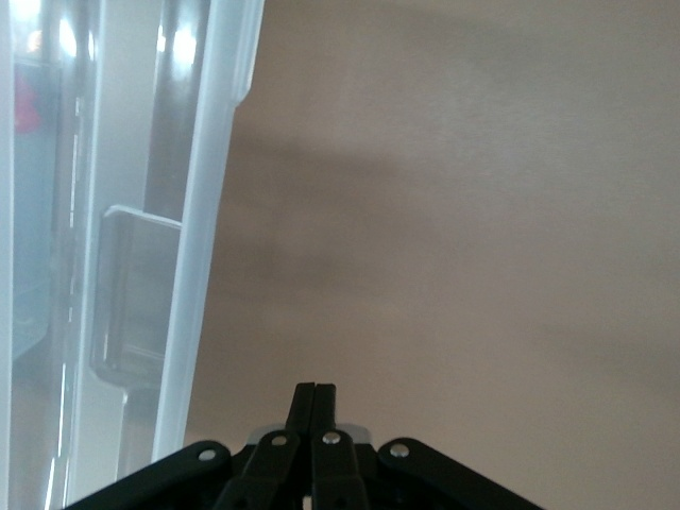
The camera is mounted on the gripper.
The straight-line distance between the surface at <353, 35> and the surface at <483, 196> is 15.5 centimeters.
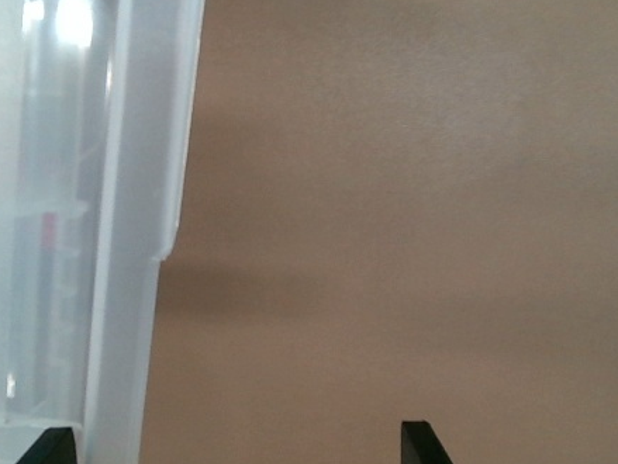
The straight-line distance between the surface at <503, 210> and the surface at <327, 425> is 16.6 centimeters.
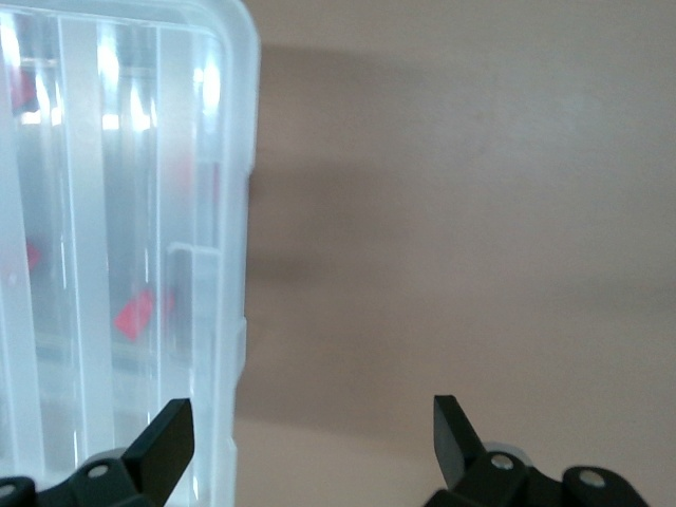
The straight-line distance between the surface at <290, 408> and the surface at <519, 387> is 26.6 centimeters.
